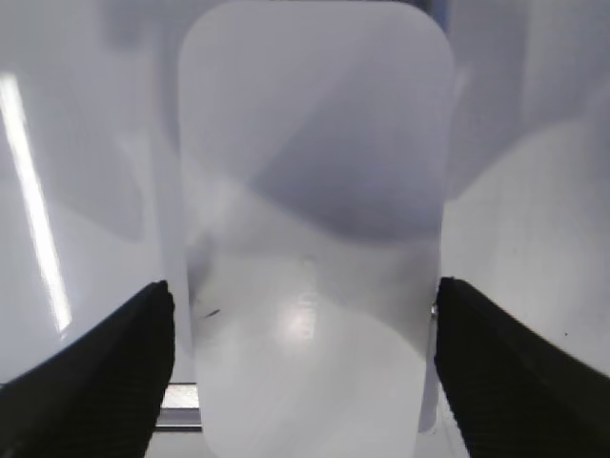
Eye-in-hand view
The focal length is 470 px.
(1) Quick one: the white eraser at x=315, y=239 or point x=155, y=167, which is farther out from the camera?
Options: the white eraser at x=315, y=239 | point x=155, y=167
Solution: point x=155, y=167
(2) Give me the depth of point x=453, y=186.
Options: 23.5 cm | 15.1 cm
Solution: 15.1 cm
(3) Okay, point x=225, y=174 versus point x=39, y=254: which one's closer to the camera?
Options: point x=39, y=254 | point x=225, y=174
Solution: point x=225, y=174
